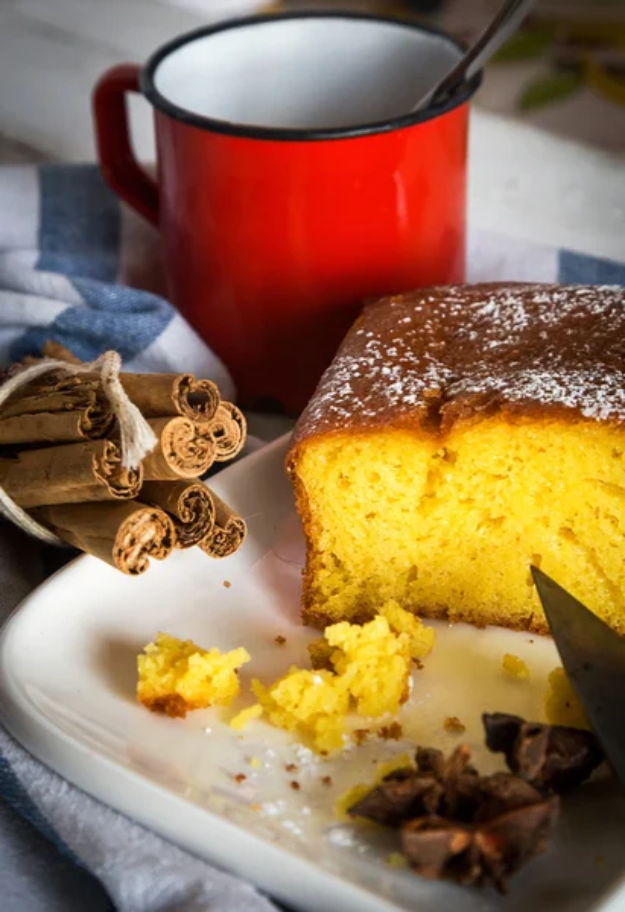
- Give your best guess for how wide the red enamel mug @ (x=292, y=180) is.
(1) 8.7 cm (2) 5.7 cm
- (1)
- Give your best guess for how wide the cake crumb @ (x=348, y=678) is. Measure in centimeters.
- 1.8 cm
- Give your best guess for how wide the cinnamon stick @ (x=113, y=531) is. Measure in centimeters.
- 1.2 cm
- Roughly how long would you say the white enamel rim of mug @ (x=303, y=75) is?
(1) 8.4 cm (2) 13.3 cm (3) 5.3 cm
- (1)
